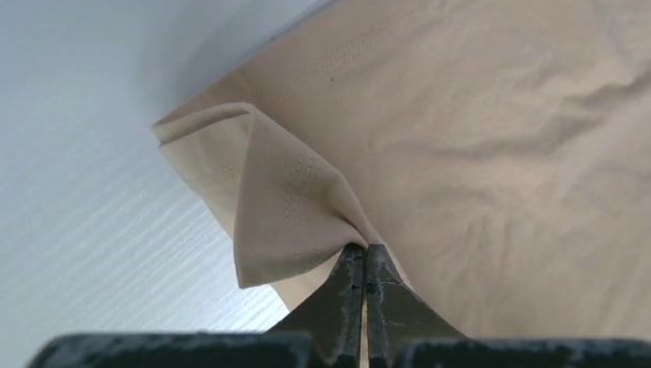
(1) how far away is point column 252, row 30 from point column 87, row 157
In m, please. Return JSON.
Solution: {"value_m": 0.088}
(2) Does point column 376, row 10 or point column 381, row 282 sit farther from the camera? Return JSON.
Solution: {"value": "point column 376, row 10"}
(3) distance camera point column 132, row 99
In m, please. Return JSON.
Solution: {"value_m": 0.203}
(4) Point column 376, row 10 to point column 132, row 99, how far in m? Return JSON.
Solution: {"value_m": 0.115}
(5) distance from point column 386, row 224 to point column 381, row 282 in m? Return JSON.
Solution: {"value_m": 0.132}
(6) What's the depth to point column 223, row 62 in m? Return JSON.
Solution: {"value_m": 0.208}
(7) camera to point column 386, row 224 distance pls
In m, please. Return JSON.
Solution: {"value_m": 0.237}
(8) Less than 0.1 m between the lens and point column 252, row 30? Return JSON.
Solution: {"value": false}
